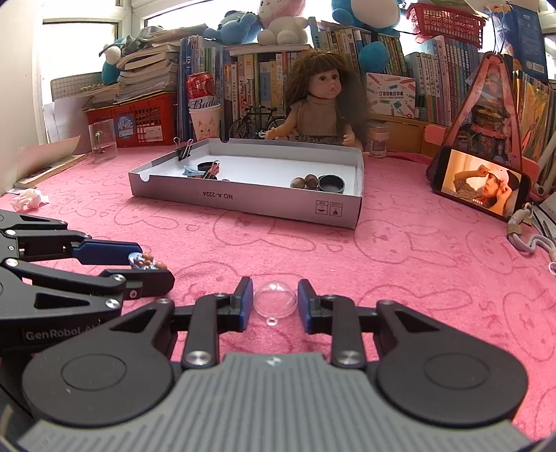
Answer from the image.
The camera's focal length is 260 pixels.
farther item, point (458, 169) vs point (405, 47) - point (405, 47)
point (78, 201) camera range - 32 cm
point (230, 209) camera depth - 29 cm
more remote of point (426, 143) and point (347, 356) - point (426, 143)
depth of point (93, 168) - 50 cm
